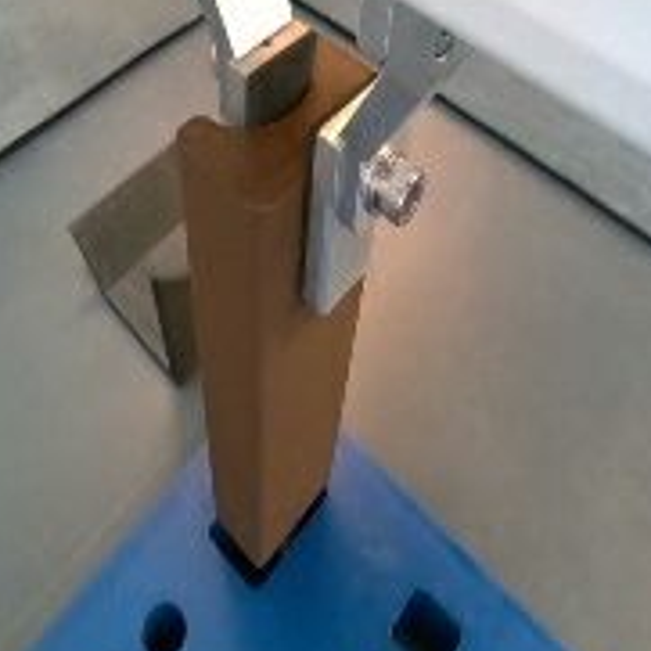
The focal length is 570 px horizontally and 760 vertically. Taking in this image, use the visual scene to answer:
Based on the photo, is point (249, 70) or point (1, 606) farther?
point (1, 606)

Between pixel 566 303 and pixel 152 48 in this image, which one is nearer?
pixel 566 303

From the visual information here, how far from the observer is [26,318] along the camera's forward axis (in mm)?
360

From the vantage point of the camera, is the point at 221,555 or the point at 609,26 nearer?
the point at 609,26

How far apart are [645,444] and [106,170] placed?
1.298 feet

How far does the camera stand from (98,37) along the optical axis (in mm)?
479

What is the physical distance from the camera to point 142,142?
0.451 meters

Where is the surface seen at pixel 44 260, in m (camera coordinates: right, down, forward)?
(-0.201, -0.035, 0.385)

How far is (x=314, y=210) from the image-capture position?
0.446 ft

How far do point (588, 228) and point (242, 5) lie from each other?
363 mm

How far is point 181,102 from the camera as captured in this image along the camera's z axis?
47.7 centimetres

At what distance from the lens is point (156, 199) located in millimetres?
384

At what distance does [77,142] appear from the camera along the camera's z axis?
0.448 m

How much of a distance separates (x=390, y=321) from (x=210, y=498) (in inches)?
6.48

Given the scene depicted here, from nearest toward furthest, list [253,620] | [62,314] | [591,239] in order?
[253,620] → [62,314] → [591,239]

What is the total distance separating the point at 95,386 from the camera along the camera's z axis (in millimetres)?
338

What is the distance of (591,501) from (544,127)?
22.3 centimetres

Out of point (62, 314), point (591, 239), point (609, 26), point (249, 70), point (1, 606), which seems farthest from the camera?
point (591, 239)

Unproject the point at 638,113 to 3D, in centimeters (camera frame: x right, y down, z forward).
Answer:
(3.5, -1.8, 6.8)

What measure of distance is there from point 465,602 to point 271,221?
171 millimetres

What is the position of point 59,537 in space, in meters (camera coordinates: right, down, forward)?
(-0.146, 0.088, 0.292)

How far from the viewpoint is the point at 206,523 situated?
25.1 centimetres
